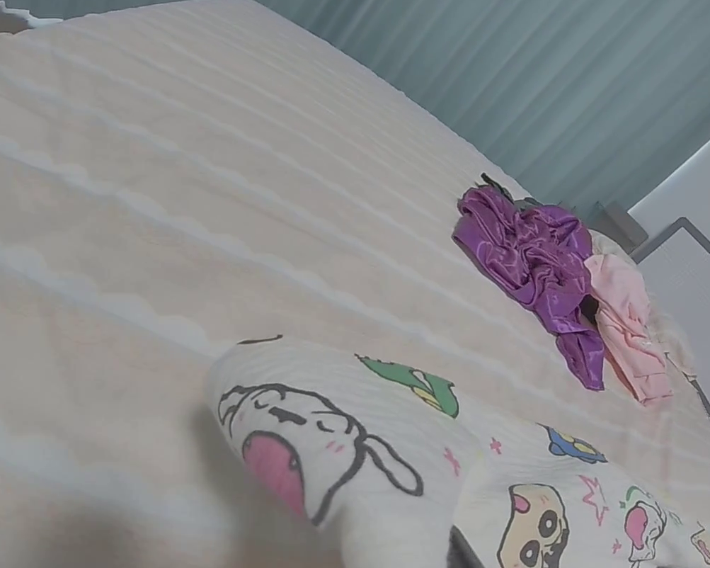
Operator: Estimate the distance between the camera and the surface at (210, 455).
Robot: 5.3in
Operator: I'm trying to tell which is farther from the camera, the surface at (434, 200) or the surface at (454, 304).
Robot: the surface at (434, 200)
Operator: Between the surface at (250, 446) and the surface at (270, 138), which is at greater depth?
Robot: the surface at (270, 138)
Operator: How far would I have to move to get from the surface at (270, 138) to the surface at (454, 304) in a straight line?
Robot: 9.6in
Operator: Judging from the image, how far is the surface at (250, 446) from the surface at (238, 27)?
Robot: 32.2in
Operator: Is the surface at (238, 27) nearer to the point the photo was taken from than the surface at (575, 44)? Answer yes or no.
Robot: yes
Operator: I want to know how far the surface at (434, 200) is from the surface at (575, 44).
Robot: 52.8in
